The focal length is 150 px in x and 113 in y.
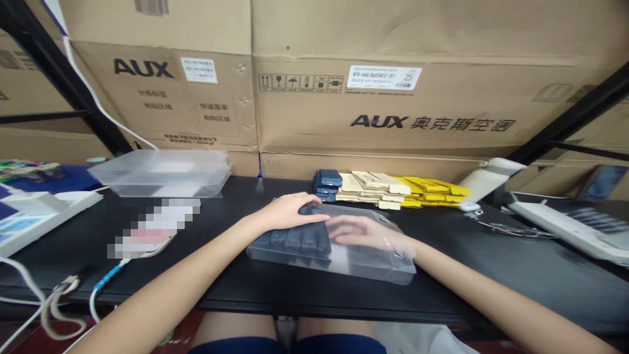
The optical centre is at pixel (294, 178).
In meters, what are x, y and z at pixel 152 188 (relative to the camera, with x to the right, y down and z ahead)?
(-0.381, 0.036, 0.415)

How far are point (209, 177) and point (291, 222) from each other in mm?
288

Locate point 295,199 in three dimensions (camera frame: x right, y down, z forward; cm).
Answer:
(0.2, 5.1, 28.5)

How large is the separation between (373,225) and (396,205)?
177 millimetres

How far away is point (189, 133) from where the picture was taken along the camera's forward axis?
42.9cm

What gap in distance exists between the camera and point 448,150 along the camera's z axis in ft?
1.398

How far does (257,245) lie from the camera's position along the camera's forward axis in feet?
0.789

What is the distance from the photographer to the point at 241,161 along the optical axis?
487 mm

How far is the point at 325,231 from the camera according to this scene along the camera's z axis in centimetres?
26.8

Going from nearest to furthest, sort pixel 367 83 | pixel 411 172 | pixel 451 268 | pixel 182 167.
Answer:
pixel 451 268
pixel 367 83
pixel 182 167
pixel 411 172

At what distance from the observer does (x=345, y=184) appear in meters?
0.422

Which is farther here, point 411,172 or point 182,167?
point 411,172

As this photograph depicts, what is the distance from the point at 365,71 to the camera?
0.317 metres

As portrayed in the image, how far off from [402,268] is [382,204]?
0.715ft

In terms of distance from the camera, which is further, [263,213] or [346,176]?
[346,176]

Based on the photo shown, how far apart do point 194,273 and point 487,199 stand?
0.794 meters

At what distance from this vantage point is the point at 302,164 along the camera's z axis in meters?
0.487

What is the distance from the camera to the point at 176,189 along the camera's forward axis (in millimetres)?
412

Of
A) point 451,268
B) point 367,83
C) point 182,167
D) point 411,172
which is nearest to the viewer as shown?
point 451,268

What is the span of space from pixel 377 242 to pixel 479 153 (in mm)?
478

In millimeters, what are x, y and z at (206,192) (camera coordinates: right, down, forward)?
(-228, 51, 405)

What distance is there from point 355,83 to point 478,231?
524 millimetres
